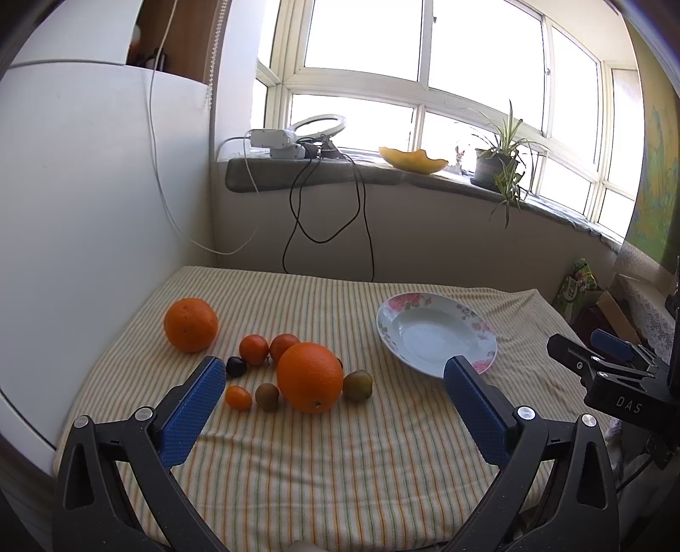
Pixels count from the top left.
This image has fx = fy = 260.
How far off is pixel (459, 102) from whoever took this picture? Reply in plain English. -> Its depth is about 1017 mm.
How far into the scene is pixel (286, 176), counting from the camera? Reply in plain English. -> Depth: 547 mm.
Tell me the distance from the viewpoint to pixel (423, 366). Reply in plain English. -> Somewhere near 281 mm.
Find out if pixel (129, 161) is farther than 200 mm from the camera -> Yep
